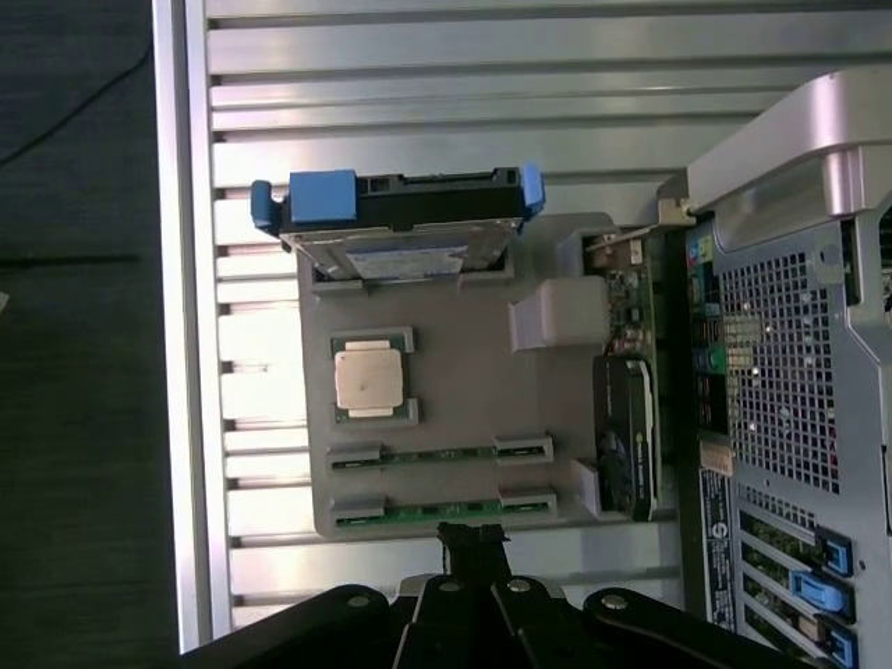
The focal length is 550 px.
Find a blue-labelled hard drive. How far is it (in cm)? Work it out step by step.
Pixel: (395, 226)
Endpoints: (261, 229), (527, 221)
Apparent size = sqrt((527 - 261)^2 + (229 - 221)^2) = 266 px
Real size ≈ 11.1 cm
Distance = focal length * real size / apparent size = 550 * 11.1 / 266 = 23.0 cm
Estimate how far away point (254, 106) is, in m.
0.382
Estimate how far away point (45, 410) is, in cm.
121.2
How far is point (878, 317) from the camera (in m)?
0.230
